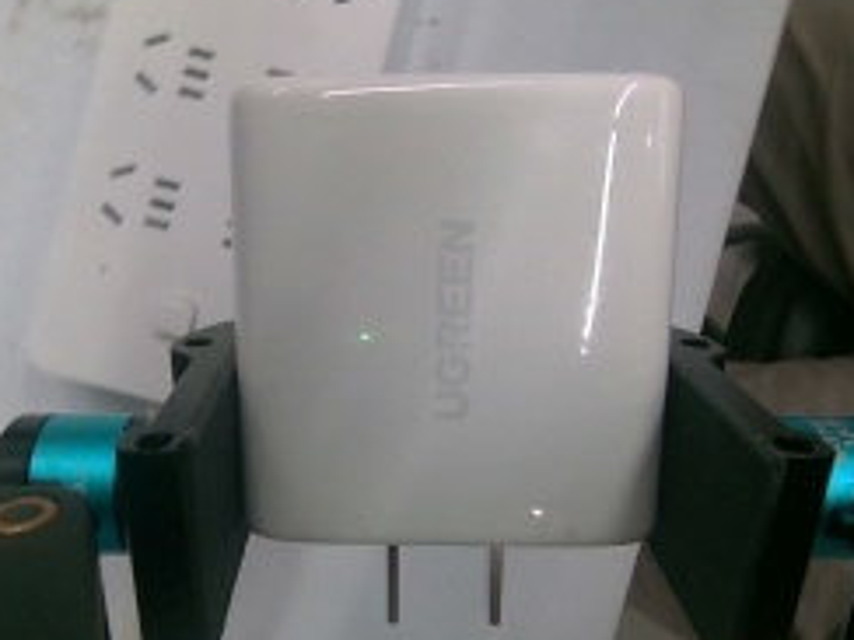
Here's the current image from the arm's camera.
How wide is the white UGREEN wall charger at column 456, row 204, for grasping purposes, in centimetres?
Approximately 4.9 centimetres.
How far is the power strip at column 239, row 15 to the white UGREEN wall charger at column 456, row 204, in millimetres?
Roughly 182 millimetres.
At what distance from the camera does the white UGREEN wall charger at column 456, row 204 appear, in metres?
About 0.084 metres from the camera.
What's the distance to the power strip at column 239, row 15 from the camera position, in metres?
Somewhere near 0.234 metres.
